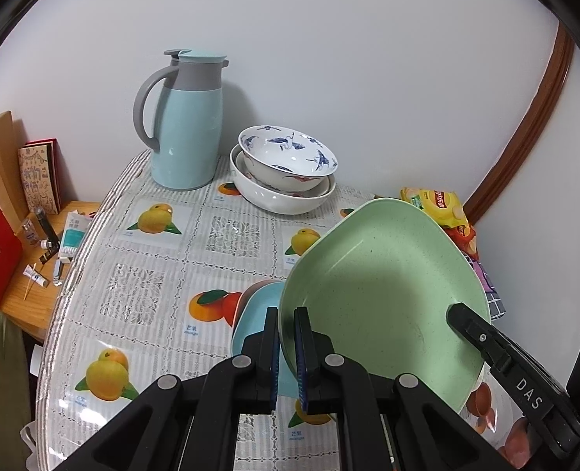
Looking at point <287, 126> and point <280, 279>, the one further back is point <287, 126>.
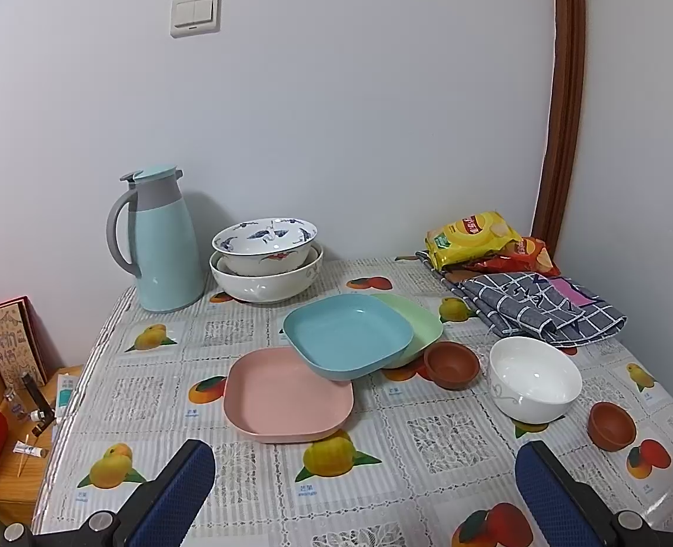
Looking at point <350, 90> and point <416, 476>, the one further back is point <350, 90>.
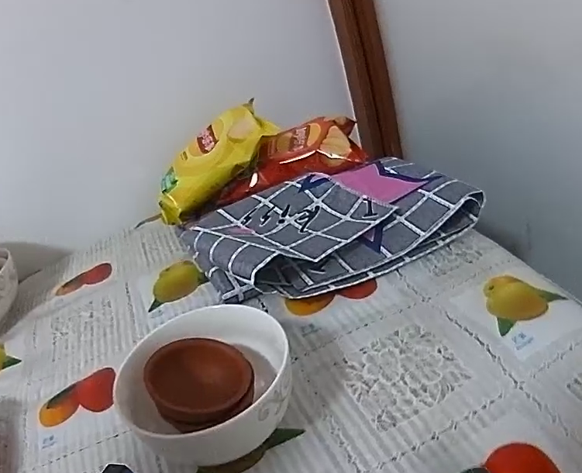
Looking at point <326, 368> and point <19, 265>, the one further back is point <19, 265>.
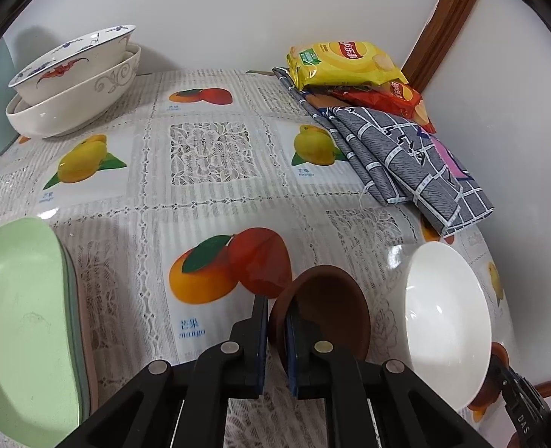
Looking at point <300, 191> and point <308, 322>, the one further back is point <300, 191>.
